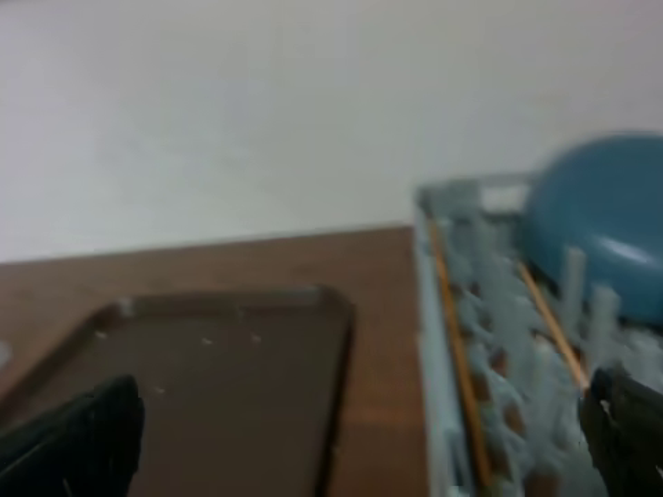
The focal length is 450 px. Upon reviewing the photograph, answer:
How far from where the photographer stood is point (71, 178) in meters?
0.665

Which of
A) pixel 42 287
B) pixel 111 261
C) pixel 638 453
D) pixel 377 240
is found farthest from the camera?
pixel 111 261

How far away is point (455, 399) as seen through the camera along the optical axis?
20.6 centimetres

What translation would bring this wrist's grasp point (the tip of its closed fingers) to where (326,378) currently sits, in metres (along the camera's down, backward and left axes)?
(0.074, -0.277, 0.008)

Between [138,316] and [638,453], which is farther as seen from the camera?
[138,316]

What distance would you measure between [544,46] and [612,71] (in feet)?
0.286

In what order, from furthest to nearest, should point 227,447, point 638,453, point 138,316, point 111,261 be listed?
1. point 111,261
2. point 138,316
3. point 227,447
4. point 638,453

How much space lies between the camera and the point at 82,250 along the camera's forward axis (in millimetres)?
718

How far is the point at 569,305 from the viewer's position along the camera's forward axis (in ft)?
1.089

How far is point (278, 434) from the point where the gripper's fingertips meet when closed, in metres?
0.259

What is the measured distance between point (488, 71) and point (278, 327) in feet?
1.274

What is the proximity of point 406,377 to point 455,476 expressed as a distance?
0.189 metres

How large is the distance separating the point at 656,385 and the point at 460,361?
133mm

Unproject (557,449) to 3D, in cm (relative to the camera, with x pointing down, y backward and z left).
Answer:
(12.1, -26.2, -13.6)

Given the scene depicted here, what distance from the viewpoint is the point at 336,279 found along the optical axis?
1.712ft

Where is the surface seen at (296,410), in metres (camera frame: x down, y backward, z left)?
(0.125, -0.347, 0.027)

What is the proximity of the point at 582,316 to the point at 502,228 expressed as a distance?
154 mm

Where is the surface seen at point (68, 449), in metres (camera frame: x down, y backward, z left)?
(0.032, -0.074, 0.042)

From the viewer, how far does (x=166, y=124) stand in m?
0.611

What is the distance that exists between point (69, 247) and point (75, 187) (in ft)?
0.352

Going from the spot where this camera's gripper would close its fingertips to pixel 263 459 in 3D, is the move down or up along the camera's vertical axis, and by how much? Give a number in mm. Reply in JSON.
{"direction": "down", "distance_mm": 111}

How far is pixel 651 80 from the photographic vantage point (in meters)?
0.507

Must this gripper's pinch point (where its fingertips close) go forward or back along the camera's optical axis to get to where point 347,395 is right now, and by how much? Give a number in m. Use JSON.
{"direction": "forward", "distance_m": 0.258}

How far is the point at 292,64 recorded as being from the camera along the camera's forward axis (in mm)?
556

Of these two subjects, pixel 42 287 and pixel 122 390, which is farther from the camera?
pixel 42 287

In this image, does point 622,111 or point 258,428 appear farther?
point 622,111

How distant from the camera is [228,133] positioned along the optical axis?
23.83 inches
